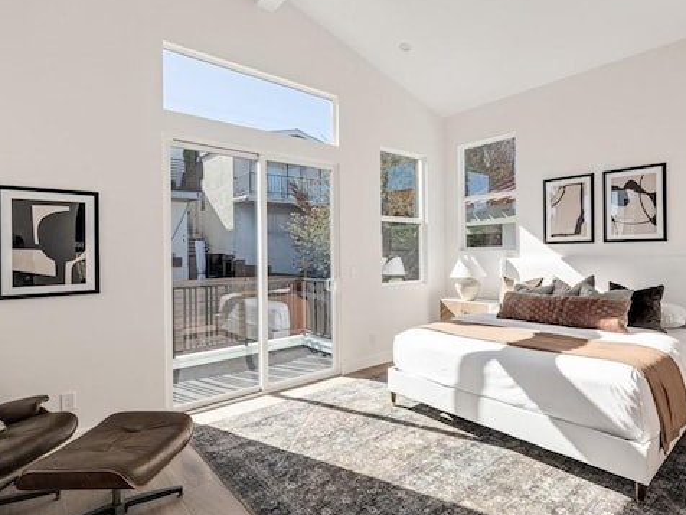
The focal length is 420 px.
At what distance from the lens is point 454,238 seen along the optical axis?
558 cm

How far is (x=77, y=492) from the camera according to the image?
259 cm

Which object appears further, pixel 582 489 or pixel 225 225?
pixel 225 225

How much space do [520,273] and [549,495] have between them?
290cm

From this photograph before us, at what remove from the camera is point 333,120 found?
15.2 ft

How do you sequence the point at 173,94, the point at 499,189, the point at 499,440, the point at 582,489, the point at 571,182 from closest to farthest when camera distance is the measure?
the point at 582,489, the point at 499,440, the point at 173,94, the point at 571,182, the point at 499,189

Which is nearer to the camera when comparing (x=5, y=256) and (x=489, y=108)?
(x=5, y=256)

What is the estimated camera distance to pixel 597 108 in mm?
4172

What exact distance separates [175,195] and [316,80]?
6.21ft

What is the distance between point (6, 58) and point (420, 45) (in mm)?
3439

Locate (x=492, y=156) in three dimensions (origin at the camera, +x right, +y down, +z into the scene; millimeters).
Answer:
(1907, -1281, 5226)

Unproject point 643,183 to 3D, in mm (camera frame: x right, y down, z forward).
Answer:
(2900, -709, 3828)

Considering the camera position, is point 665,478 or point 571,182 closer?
point 665,478

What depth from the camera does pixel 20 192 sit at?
118 inches

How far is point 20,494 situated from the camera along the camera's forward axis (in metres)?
2.45

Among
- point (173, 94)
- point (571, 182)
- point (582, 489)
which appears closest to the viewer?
point (582, 489)

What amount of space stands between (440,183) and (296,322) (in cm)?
274

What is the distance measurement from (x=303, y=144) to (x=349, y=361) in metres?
2.36

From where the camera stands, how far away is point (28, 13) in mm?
3043

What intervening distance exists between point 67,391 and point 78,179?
59.1 inches

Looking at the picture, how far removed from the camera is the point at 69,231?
3.16 meters

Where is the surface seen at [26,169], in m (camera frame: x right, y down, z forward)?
(-2.09, -0.58, 3.03)

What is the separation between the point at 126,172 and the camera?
3.39 m
